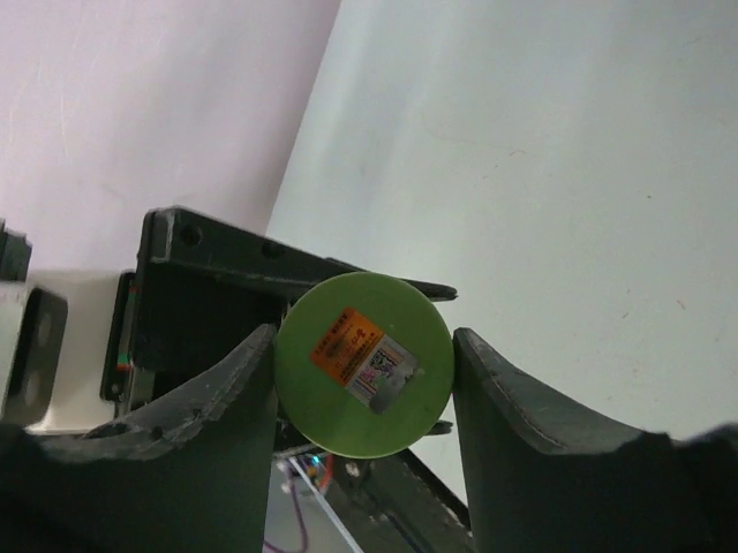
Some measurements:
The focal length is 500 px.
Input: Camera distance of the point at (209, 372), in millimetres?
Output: 104 mm
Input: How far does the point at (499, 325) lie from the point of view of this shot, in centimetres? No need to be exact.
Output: 44 cm
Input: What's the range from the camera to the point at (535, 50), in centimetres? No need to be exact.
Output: 44 cm
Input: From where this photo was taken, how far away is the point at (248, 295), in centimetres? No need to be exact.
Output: 22 cm
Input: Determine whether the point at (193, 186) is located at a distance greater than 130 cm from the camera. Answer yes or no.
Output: no
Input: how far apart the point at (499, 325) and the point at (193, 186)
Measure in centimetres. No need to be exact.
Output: 49 cm
